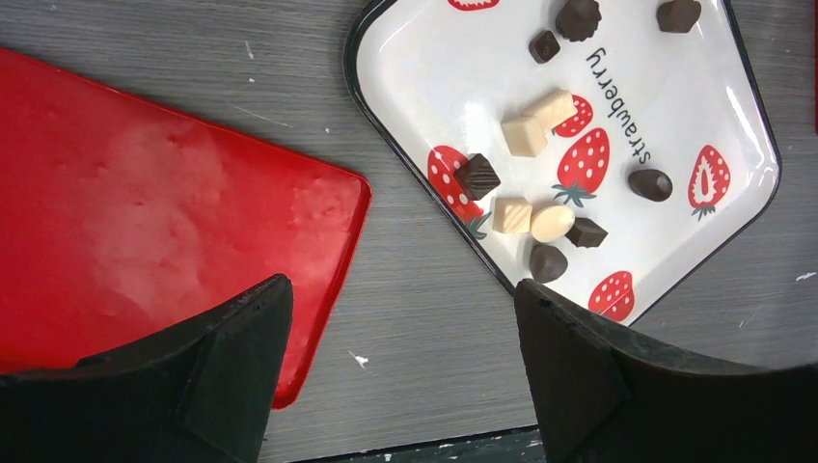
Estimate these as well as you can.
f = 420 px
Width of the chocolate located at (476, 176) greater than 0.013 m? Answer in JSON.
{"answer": true}
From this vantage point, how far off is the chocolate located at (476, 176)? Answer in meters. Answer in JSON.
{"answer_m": 0.304}
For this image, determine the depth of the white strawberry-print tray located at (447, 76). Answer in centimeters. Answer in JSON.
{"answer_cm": 28.8}
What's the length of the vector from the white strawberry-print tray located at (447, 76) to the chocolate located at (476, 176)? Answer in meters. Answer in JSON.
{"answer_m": 0.072}
